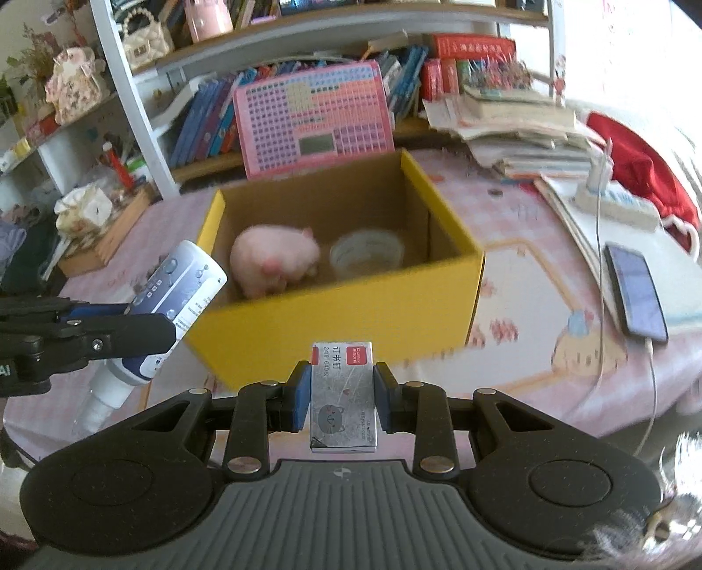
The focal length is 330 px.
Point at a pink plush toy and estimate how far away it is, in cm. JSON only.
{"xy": [274, 259], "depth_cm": 34.5}
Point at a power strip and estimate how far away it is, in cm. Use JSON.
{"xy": [614, 204], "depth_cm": 38.0}
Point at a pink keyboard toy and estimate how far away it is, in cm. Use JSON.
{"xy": [314, 119], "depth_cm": 62.4}
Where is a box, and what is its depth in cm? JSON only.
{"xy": [351, 307], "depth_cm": 24.4}
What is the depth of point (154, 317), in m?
0.13
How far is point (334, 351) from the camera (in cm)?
14.5
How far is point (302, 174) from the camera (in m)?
0.38
